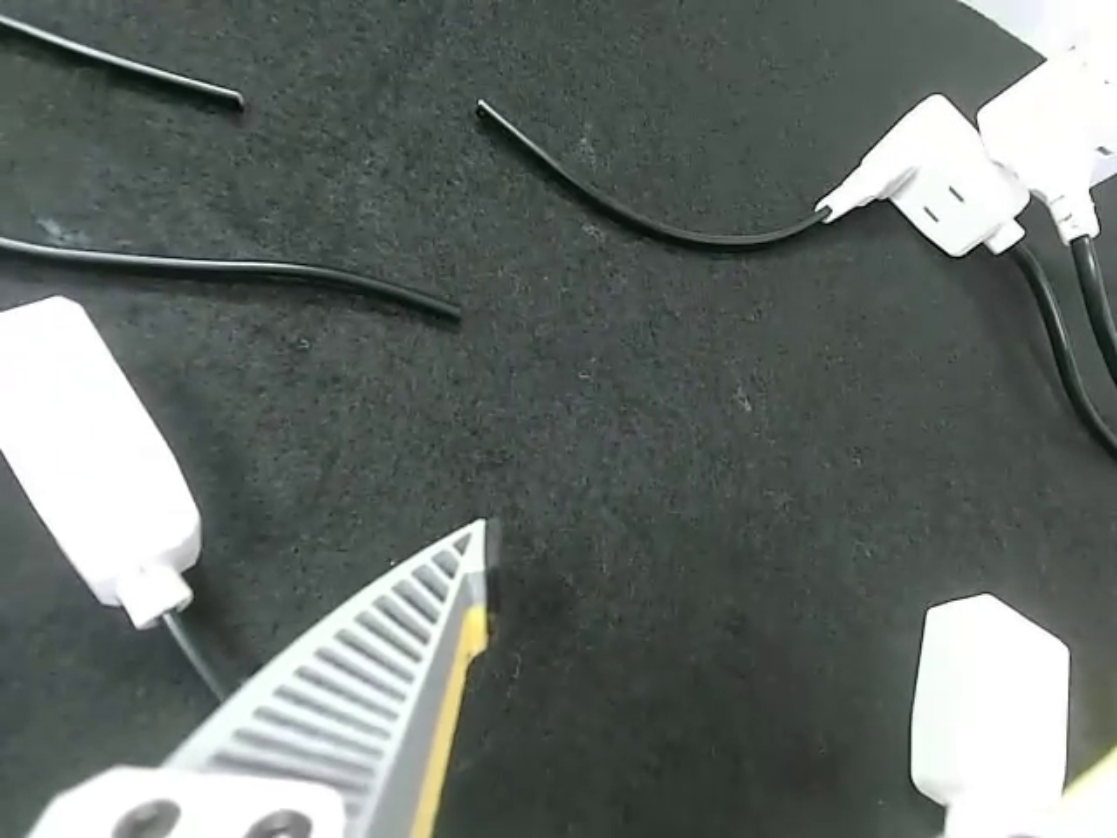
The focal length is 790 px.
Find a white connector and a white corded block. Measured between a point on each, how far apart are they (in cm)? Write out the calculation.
White connector: pixel (929, 166), depth ≈ 26.4 cm
White corded block: pixel (95, 467), depth ≈ 13.0 cm
Gap across the image ≈ 22.2 cm
Depth gap = 26.4 − 13.0 = 13.4 cm
Straight-line distance = √(gap across the image² + depth gap²) = √(22.2² + 13.4²) = 25.9 cm
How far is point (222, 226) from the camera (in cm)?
18.1
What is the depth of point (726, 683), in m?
0.182
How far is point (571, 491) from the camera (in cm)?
18.7
